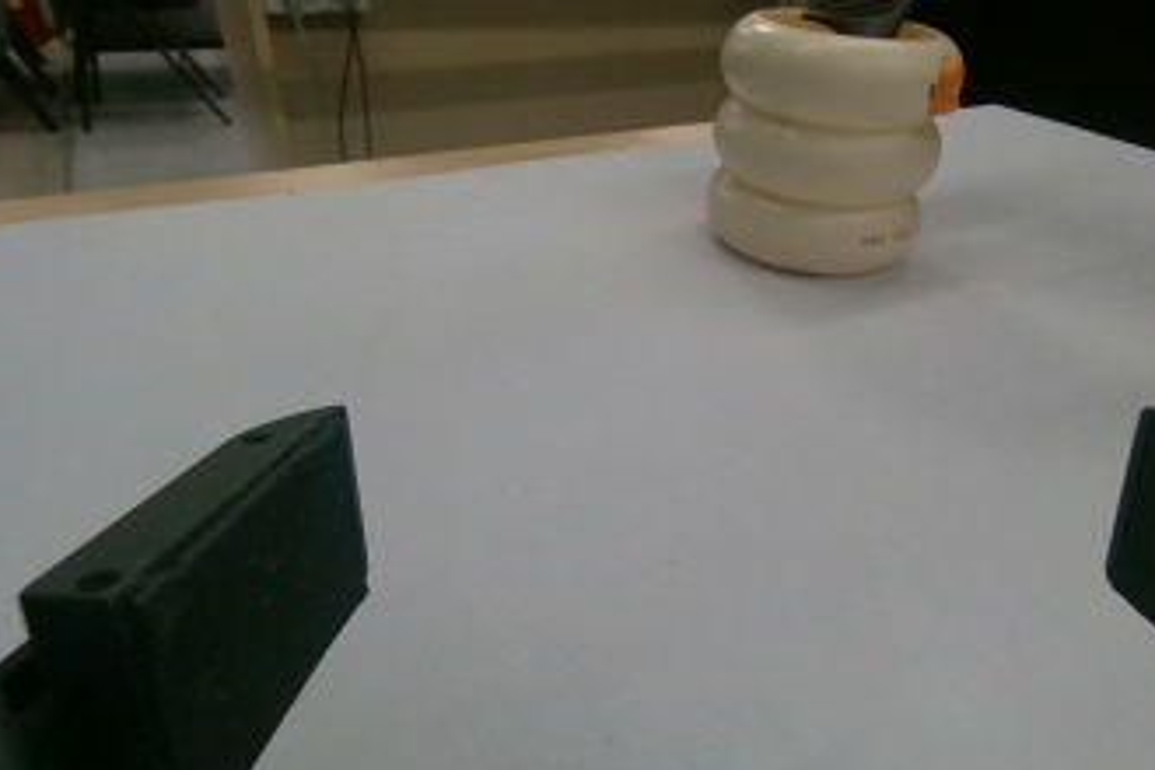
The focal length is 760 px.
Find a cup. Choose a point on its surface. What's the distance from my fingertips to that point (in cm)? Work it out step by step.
Where the fingertips would meet: pixel (719, 471), depth ≈ 11.4 cm
Cup: pixel (827, 141), depth ≈ 31.2 cm
Ahead = object depth - fingertip depth = 31.2 - 11.4 = 19.8 cm
Right of the fingertips ≈ 6.2 cm
Down from the fingertips ≈ -12.2 cm
Total distance = √(ahead² + right² + down²) = √(19.8² + 6.2² + (-12.2)²) = 24.1 cm
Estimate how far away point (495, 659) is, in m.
0.17
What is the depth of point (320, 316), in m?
0.29
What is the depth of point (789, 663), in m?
0.17
